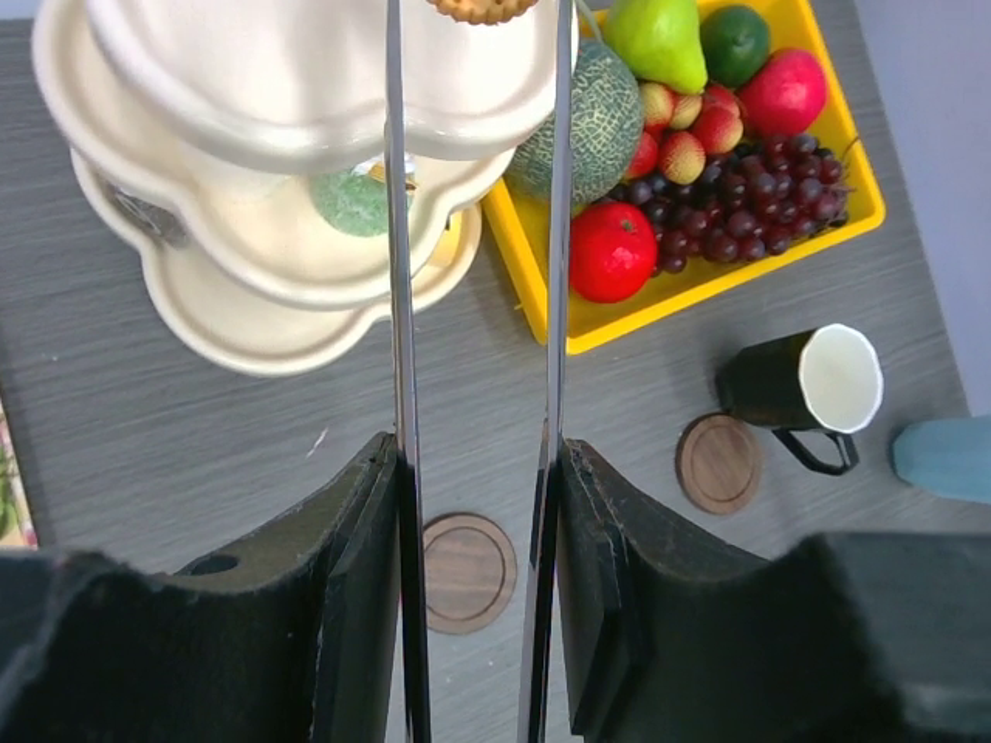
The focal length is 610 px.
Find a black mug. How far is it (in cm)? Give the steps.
Pixel: (813, 380)
Edges: (754, 345), (867, 424)
Size in pixels = √((867 - 754)² + (424 - 345)²) = 138 px
True size ≈ 10.4 cm
Distance from the camera = focal length × true size / size in pixels = 610 × 10.4 / 138 = 46.0 cm
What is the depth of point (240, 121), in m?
0.198
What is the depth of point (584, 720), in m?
0.097
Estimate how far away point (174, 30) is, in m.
0.197
